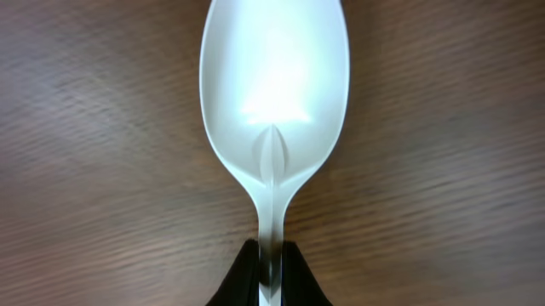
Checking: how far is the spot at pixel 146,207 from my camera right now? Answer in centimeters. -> around 10.6 centimeters
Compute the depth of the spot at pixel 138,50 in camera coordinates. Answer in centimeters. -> around 8.7 centimeters
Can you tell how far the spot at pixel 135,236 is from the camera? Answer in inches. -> around 4.4 inches
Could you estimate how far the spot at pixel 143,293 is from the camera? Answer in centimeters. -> around 12.2 centimeters
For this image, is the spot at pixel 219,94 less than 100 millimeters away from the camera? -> yep
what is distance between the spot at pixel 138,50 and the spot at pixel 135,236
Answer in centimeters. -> around 7.2 centimeters
